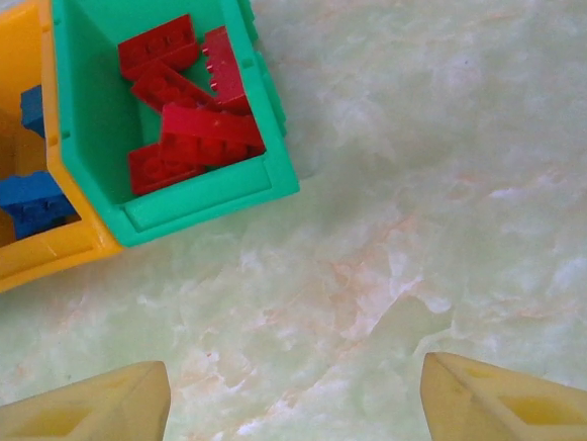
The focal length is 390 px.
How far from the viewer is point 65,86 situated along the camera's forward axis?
233mm

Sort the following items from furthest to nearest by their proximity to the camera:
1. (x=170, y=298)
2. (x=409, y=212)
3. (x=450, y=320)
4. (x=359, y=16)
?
(x=359, y=16)
(x=170, y=298)
(x=409, y=212)
(x=450, y=320)

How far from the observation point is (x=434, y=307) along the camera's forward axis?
22.7cm

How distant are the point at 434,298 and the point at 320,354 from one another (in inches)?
2.92

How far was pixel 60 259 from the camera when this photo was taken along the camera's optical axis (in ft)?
0.831

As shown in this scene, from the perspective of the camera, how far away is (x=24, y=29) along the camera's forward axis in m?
0.274

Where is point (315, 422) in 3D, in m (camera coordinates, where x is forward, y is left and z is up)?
(0.224, -0.013, -0.116)

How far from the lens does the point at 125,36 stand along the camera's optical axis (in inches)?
11.86

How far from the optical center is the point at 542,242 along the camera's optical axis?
0.732 ft

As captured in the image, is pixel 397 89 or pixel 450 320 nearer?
pixel 450 320

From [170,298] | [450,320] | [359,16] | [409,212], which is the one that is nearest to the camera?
[450,320]

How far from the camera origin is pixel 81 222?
9.57 inches

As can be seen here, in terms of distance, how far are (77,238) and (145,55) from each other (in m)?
0.148

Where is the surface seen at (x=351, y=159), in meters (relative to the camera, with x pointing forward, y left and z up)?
(0.264, -0.038, 0.041)

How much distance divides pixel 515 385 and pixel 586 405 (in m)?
0.010

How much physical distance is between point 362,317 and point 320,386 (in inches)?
1.85

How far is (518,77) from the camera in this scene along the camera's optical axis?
252 millimetres

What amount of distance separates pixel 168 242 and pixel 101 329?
0.076 meters

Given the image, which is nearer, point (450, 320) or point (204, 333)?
point (450, 320)

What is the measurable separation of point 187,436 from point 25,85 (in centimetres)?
29.8

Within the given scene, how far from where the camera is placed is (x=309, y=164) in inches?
10.61

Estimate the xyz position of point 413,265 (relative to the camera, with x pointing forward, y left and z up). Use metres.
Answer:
(0.236, -0.072, -0.027)

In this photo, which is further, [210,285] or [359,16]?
[359,16]
